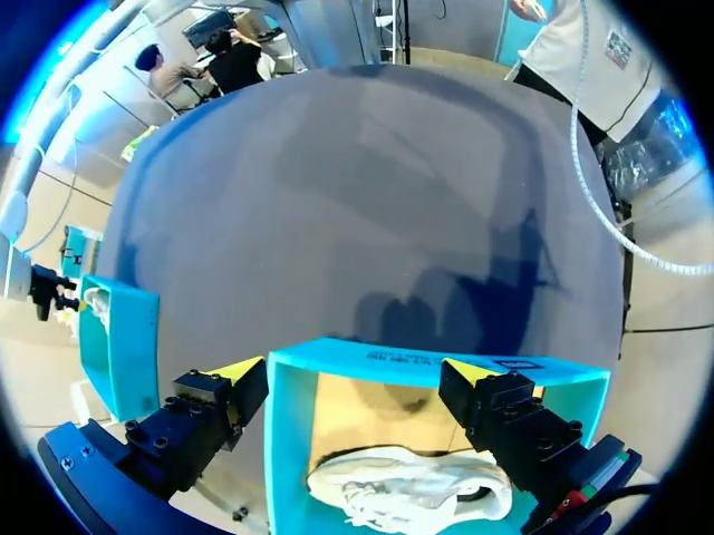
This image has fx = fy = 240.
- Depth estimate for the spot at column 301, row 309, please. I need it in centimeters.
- about 34.0cm
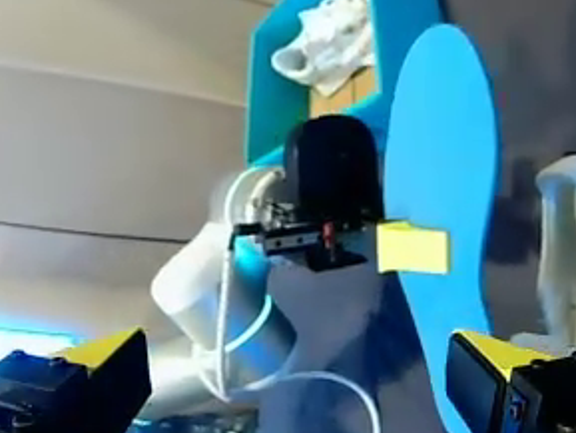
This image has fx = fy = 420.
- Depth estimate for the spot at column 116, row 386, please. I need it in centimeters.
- about 9.2cm
